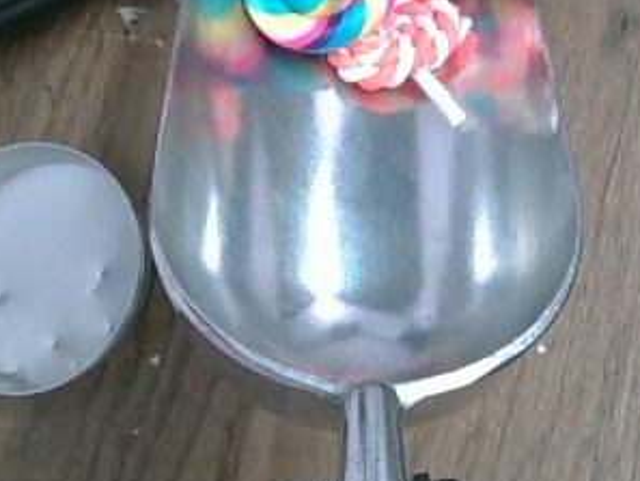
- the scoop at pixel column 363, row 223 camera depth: 10.9 centimeters.
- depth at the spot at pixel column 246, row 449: 28.1 centimeters.
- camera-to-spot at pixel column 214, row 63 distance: 12.2 centimeters.
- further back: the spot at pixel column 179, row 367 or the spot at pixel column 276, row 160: The spot at pixel column 179, row 367.
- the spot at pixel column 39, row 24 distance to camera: 32.3 centimeters.
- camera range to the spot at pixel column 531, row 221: 10.8 centimeters.
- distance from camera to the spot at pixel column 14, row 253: 30.8 centimeters.
